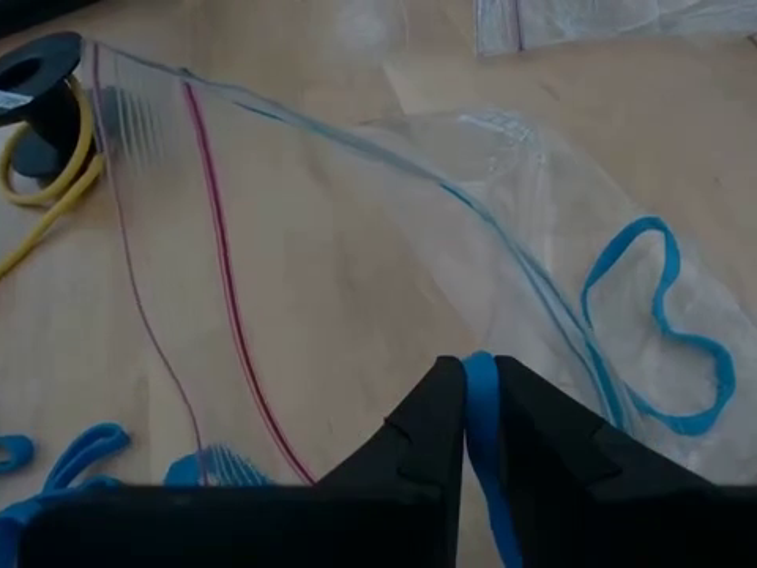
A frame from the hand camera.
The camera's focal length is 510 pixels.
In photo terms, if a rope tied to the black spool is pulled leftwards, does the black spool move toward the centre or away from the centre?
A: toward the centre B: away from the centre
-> B: away from the centre
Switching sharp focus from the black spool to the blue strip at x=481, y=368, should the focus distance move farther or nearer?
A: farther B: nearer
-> B: nearer
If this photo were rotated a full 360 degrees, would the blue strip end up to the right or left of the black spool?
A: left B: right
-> B: right
